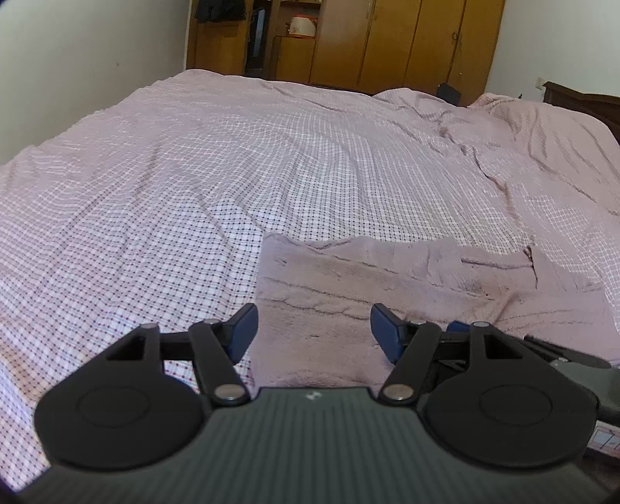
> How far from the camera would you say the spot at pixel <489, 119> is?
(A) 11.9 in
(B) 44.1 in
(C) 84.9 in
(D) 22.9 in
(B)
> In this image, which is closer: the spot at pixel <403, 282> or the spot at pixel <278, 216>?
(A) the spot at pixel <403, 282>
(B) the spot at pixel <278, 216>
(A)
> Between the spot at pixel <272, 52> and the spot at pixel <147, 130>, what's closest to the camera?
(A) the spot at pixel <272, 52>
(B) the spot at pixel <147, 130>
(B)
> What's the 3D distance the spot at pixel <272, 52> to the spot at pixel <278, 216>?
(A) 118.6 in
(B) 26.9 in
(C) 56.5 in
(A)
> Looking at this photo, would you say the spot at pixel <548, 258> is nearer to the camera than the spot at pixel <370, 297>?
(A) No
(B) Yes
(A)
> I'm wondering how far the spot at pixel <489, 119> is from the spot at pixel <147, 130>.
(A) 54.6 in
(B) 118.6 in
(A)
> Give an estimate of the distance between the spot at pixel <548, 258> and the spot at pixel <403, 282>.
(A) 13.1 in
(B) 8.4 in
(A)
